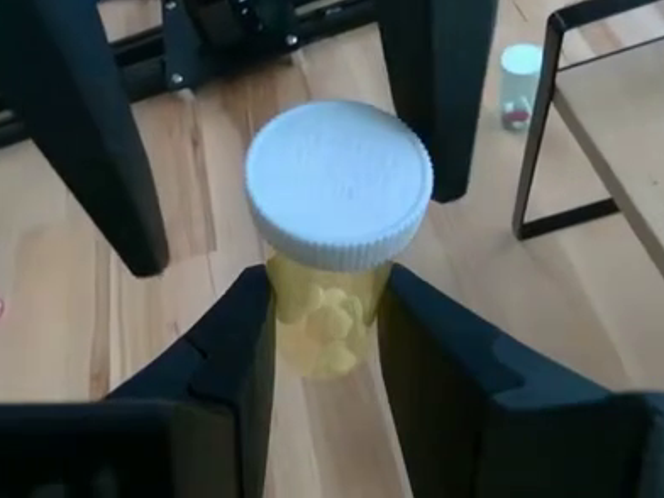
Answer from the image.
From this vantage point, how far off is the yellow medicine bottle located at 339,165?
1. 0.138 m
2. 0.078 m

2

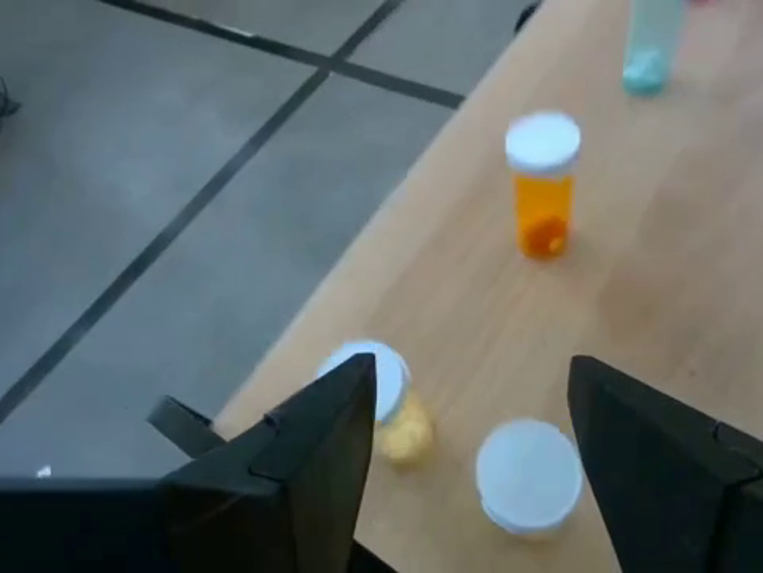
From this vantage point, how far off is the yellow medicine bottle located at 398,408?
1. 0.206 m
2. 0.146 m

2

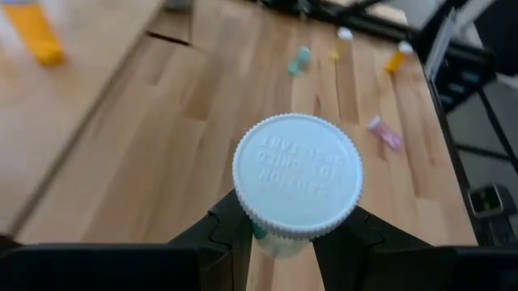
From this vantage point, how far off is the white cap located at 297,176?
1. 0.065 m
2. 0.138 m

1

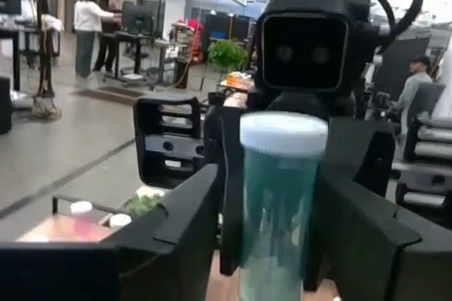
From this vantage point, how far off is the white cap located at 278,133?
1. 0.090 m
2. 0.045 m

1

